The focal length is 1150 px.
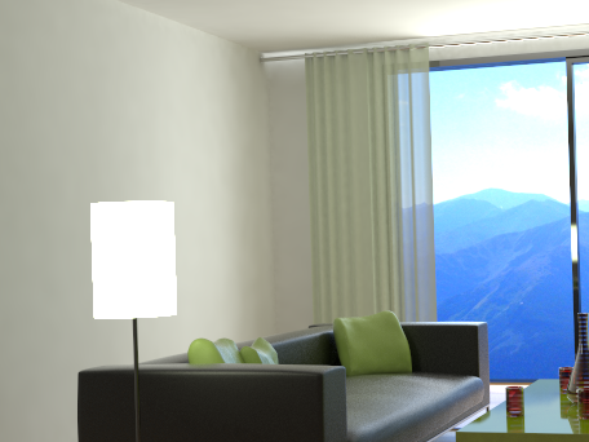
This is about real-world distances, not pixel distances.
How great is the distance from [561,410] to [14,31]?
3534 mm

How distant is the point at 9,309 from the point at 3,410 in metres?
0.52

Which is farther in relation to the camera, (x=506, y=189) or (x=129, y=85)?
(x=506, y=189)

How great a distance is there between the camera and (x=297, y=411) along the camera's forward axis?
4124mm

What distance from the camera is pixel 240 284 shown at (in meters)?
8.70

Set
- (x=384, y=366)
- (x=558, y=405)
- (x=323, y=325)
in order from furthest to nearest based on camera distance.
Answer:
(x=323, y=325) → (x=384, y=366) → (x=558, y=405)

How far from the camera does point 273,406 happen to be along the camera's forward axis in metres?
4.16

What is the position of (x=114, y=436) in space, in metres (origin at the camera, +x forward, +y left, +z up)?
(4.41, 0.68, -0.81)

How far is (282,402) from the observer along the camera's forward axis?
415 cm

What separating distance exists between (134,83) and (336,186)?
2.11 m

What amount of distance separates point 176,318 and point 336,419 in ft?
12.1

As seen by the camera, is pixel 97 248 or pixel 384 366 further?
pixel 384 366

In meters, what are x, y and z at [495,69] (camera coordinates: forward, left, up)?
(14.58, -2.57, 1.95)

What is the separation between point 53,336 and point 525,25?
13.1 ft

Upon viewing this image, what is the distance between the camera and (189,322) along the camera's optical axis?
794 cm

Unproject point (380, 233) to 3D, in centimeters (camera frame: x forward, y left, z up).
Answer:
(876, -66, -9)

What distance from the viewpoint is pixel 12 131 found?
6265mm

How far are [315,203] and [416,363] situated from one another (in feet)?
9.40

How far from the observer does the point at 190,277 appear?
314 inches

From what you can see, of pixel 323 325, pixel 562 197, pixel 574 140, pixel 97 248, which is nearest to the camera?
pixel 97 248

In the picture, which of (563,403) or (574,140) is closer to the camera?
(563,403)

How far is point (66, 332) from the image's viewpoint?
261 inches

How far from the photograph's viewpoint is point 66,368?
6.61 meters
